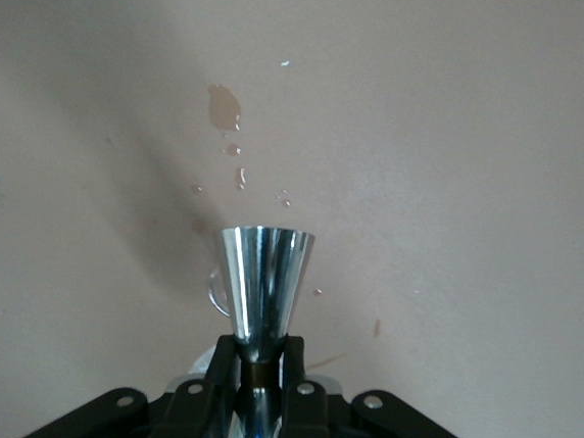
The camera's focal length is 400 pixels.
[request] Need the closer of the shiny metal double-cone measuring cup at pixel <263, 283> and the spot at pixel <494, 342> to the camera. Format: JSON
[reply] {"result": "shiny metal double-cone measuring cup at pixel <263, 283>"}
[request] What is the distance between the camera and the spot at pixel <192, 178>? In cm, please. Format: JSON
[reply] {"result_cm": 31.3}
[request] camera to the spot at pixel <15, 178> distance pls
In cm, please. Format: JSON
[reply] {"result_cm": 30.1}
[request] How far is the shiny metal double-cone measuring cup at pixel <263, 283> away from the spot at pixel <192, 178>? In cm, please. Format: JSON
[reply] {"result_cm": 19.6}
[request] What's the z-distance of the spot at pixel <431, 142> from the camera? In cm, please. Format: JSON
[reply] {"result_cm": 31.8}
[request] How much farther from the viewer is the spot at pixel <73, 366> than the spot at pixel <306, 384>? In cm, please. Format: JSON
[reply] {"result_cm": 24.4}
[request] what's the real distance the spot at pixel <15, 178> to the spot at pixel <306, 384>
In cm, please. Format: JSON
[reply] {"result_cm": 29.6}
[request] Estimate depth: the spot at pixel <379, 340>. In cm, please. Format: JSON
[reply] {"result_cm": 38.1}
